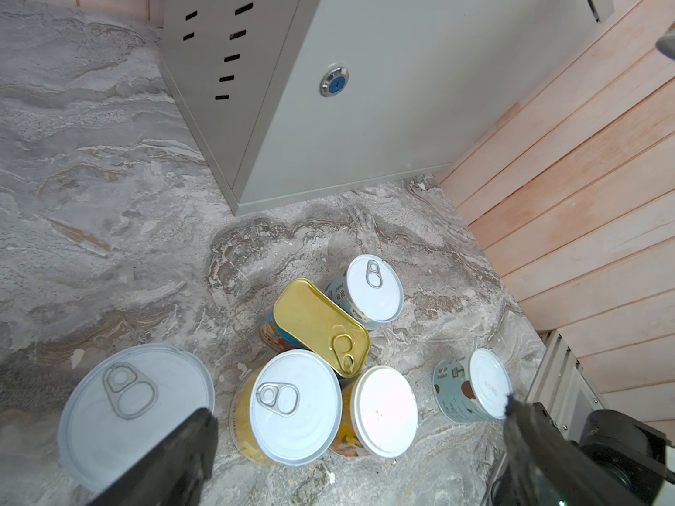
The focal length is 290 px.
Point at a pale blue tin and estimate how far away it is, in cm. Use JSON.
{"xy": [371, 290], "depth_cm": 31.8}
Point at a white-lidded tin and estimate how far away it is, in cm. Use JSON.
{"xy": [383, 410], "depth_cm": 24.6}
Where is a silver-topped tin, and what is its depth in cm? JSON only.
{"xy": [133, 404], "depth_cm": 17.6}
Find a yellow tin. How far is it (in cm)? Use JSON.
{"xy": [285, 406], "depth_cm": 22.1}
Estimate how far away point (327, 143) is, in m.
0.317
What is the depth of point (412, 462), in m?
0.322
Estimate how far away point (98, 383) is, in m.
0.172
